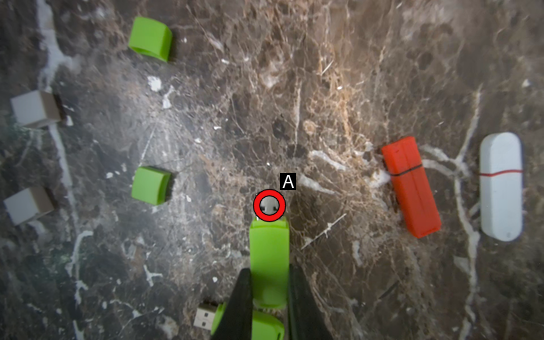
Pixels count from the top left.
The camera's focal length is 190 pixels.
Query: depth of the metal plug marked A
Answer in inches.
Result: The distance between the lens and the metal plug marked A is 3.4 inches.
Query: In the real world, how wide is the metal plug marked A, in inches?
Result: Edge to edge, the metal plug marked A spans 0.5 inches.
